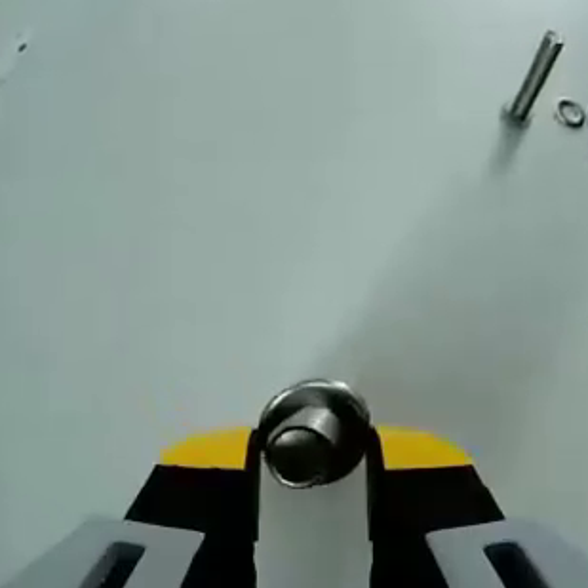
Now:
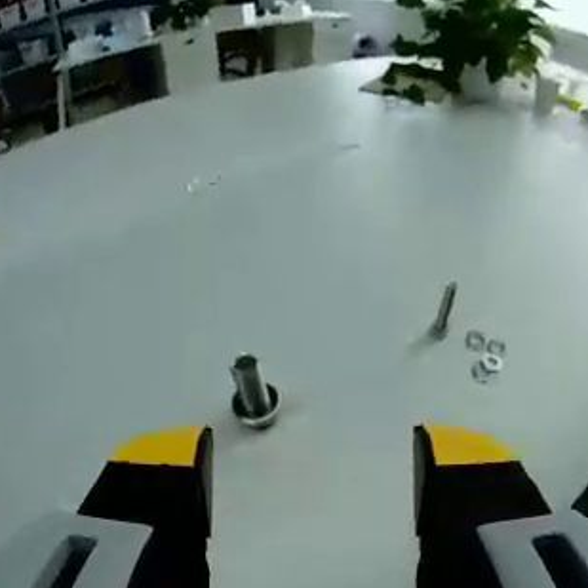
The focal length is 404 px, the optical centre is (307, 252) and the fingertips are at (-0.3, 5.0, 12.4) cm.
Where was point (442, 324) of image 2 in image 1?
[527, 104]
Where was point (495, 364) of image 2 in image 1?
out of view
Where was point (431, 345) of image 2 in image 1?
[517, 141]
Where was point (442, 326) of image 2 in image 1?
[526, 107]
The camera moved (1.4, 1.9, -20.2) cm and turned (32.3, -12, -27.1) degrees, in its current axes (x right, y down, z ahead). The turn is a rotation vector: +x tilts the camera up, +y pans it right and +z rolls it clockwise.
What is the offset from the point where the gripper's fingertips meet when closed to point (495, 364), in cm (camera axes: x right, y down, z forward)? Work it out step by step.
Same point in image 1: out of view, so can't triangulate
Depth: about 31.0 cm
Right of the camera: about 16.1 cm
Down from the camera: about 9.6 cm
From the fingertips = (right, down, depth) - fingertips = (16.1, 9.6, 31.0) - (-0.3, 5.0, 12.4) = (16.4, 4.6, 18.6) cm
Between the fingers? no
